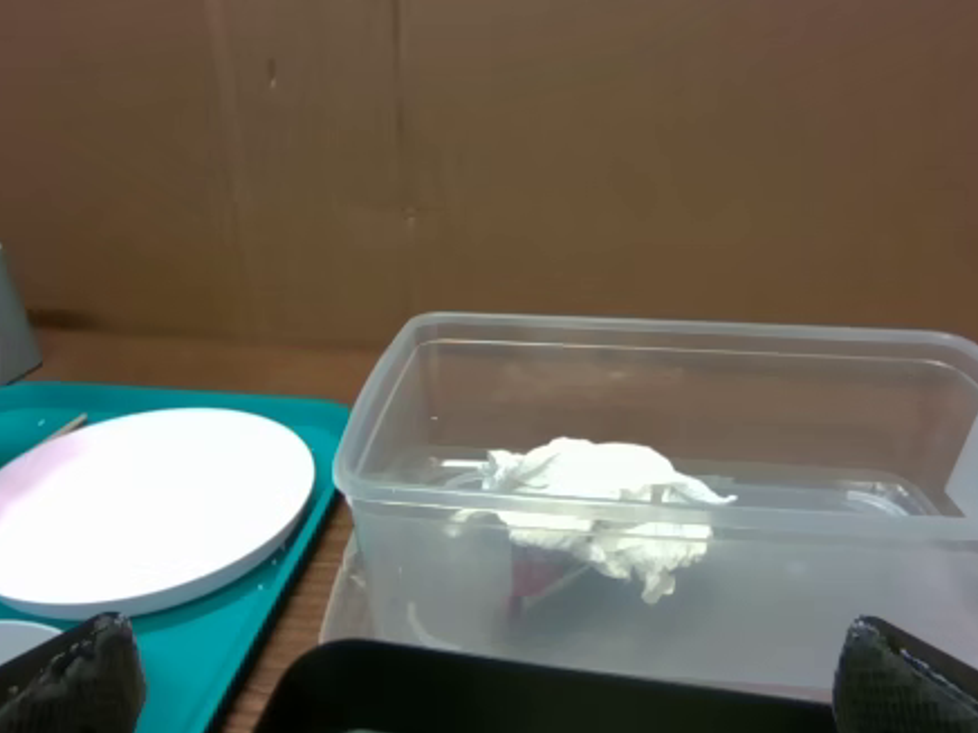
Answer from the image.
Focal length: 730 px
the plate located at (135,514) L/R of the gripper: left
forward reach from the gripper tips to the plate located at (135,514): 27 centimeters
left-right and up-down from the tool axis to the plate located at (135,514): left by 20 centimeters and down by 17 centimeters
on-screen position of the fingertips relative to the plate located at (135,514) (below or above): below
